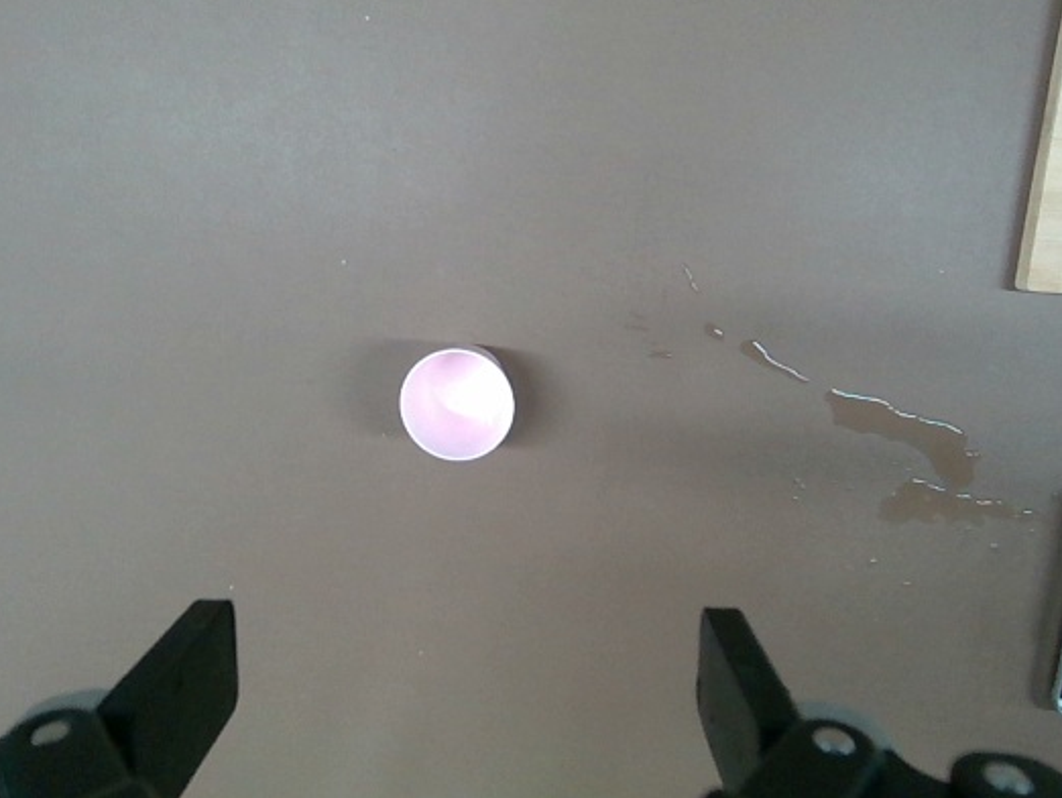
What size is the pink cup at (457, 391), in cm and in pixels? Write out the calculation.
True size ~ 8.5 cm
Edges: (457, 347), (457, 461)
Size in pixels = 461 - 347 = 114 px
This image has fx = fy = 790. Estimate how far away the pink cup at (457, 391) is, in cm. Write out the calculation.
Distance from the camera = focal length * true size / size in pixels = 790 * 8.5 / 114 = 58.9 cm
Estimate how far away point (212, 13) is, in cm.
56.6
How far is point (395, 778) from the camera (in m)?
0.68
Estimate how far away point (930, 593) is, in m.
0.64
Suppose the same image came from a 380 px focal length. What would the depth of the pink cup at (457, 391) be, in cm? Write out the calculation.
Distance from the camera = focal length * true size / size in pixels = 380 * 8.5 / 114 = 28.3 cm
